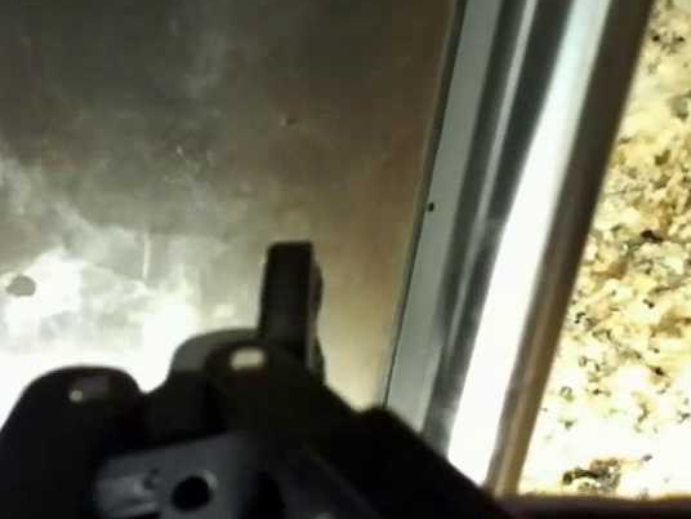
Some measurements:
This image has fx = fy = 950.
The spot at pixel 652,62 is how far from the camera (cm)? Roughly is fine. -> I'd estimate 33 cm.
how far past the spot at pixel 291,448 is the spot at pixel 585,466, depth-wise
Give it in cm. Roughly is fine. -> 32 cm behind.
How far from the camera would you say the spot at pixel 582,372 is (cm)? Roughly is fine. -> I'd say 40 cm.
